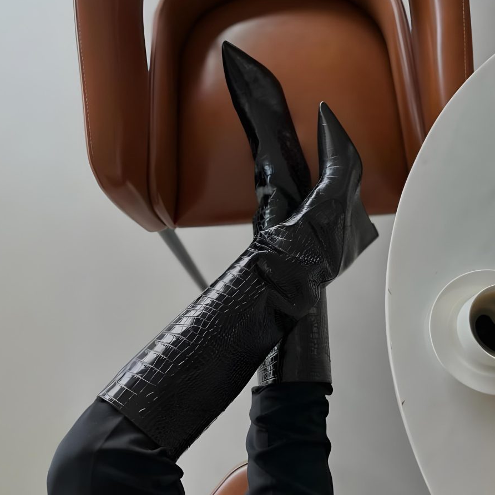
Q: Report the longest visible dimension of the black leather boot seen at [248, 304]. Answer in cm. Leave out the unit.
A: 46.1
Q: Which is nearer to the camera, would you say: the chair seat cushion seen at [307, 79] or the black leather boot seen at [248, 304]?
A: black leather boot
